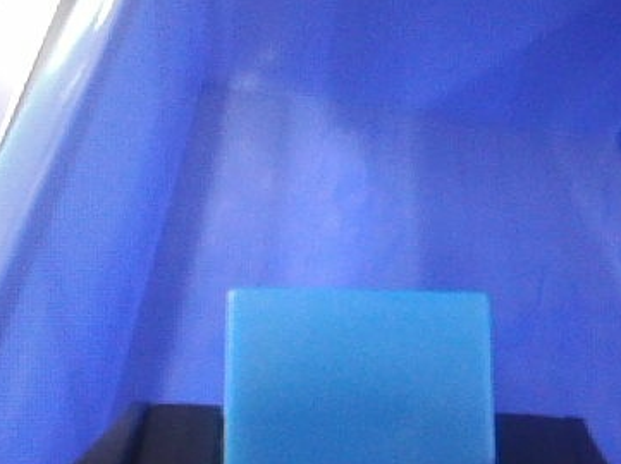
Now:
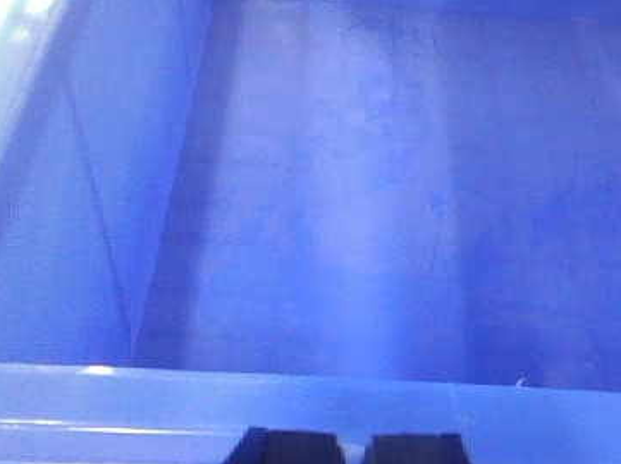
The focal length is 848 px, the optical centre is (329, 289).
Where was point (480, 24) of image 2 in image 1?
[457, 129]
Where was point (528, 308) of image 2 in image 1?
hidden
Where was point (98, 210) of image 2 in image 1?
[67, 351]
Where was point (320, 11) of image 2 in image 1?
[302, 109]
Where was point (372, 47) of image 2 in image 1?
[350, 149]
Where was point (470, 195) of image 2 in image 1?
hidden
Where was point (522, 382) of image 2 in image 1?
out of view
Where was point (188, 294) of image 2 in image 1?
hidden
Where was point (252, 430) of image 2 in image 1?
on the gripper
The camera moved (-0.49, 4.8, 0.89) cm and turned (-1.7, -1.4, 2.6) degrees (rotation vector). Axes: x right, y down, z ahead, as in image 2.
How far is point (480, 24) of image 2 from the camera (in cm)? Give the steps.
Same point in image 1: (457, 129)
Lens distortion: small
Corrected for the turn = (457, 129) rotated by (1.7, 1.4, -2.6) degrees = (471, 96)
Disparity in y = 96 − 24 = 72 px
Pixels from centre = 96 − 289 = -193 px
Depth = (focal length × move down − pixels from centre × move ahead) ÷ disparity = (848 × 4.8 − (-193) × 0.89) ÷ 72 = (4070.4 − (-171.77)) ÷ 72 = 4242.17 ÷ 72 = 58.9 cm
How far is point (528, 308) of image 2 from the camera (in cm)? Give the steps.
Same point in image 1: hidden, so can't triangulate
Depth ≈ 42.4 cm
